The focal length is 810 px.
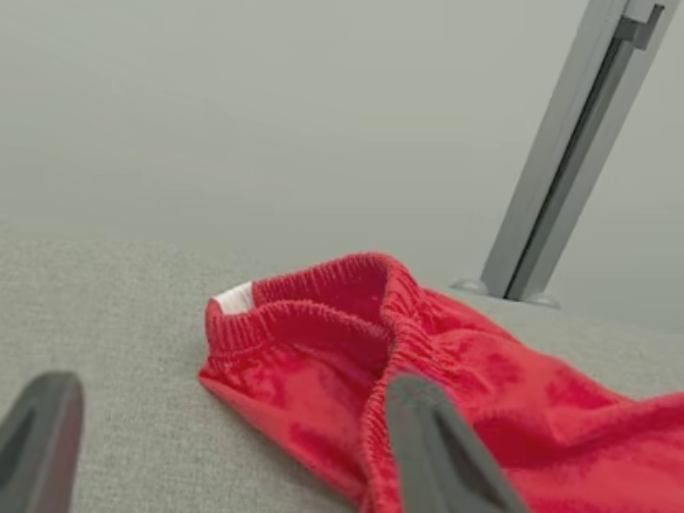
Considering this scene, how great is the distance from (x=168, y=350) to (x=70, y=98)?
0.434 m

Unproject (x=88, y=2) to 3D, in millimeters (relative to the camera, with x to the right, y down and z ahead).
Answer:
(-205, -205, 655)

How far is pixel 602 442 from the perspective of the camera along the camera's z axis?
0.856ft

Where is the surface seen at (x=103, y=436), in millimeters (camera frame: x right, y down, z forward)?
(-81, 61, 264)

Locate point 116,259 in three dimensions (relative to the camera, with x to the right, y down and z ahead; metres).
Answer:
(-0.111, 0.001, 0.391)

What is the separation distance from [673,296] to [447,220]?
236 mm

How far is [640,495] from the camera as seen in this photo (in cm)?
24.6

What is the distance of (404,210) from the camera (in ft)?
2.444

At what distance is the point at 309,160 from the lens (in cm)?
72.1

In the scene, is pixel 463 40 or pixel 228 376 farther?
pixel 463 40

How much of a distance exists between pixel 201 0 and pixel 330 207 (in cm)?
20.5

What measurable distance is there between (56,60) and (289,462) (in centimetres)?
51.3

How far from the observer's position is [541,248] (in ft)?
2.552

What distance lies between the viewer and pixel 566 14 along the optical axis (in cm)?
68.3

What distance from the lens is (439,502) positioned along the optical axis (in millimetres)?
83

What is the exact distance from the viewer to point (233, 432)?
0.282 metres

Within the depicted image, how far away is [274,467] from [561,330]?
0.214 m

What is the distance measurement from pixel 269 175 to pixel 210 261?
32.0cm

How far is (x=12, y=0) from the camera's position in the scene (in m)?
0.652
